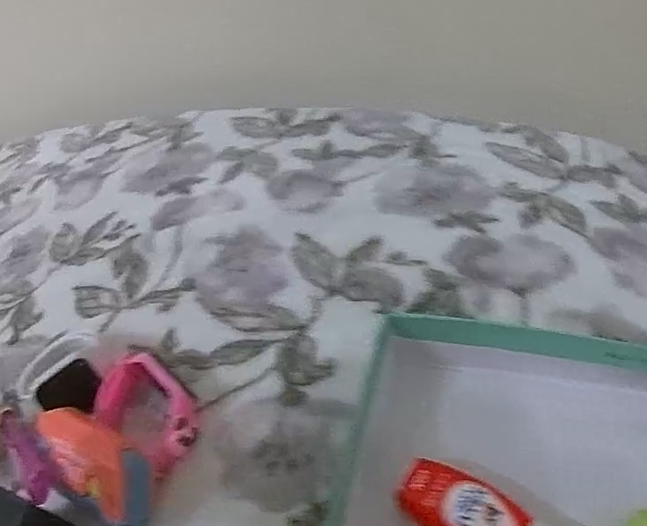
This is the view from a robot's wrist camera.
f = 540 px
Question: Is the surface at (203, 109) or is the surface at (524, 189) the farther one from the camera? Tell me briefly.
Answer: The surface at (203, 109) is farther.

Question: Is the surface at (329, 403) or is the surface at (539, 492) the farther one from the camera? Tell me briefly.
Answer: The surface at (329, 403) is farther.

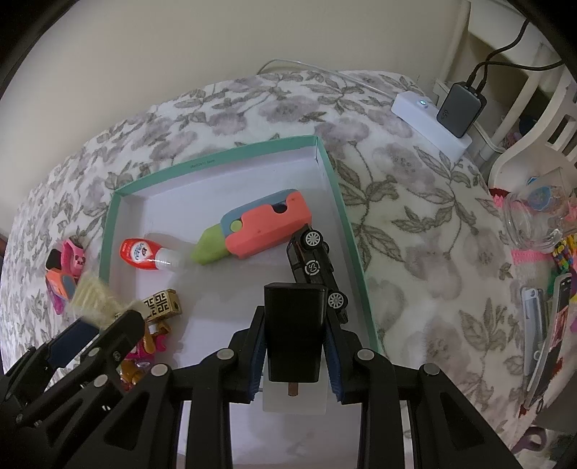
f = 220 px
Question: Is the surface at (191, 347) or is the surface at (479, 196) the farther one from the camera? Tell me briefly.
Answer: The surface at (479, 196) is farther.

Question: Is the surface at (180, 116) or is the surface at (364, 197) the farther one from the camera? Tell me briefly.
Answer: The surface at (180, 116) is farther.

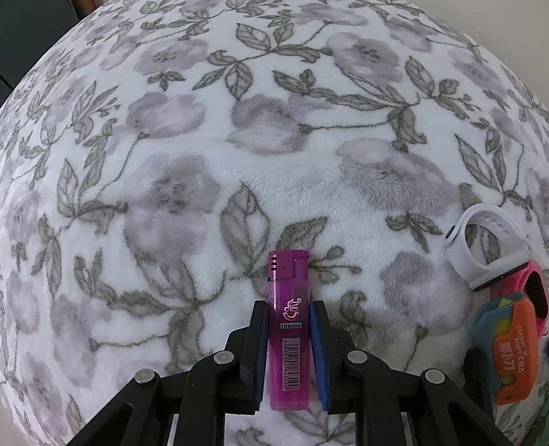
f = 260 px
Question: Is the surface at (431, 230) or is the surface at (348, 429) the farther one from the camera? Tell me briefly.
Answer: The surface at (431, 230) is farther.

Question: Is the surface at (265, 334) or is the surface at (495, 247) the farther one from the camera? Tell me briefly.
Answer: The surface at (495, 247) is farther.

